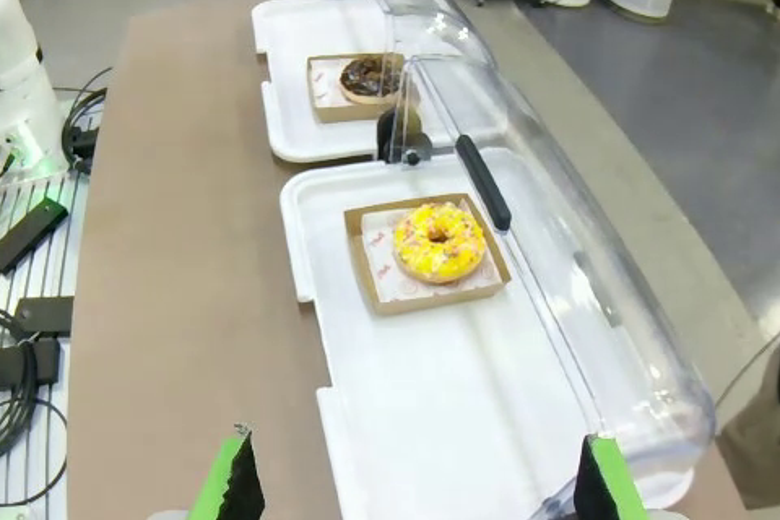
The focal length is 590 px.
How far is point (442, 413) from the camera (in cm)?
51.1
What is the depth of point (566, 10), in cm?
292.2
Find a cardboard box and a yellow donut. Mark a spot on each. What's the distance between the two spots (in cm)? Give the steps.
Cardboard box: at (481, 288), depth ≈ 57.6 cm
Yellow donut: at (439, 242), depth ≈ 61.0 cm
Difference across the image ≈ 6.1 cm
Depth difference = 61.0 − 57.6 = 3.4 cm
Distance = √(difference across the image² + depth difference²) = √(6.1² + 3.4²) = 7.0 cm
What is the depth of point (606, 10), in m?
2.985
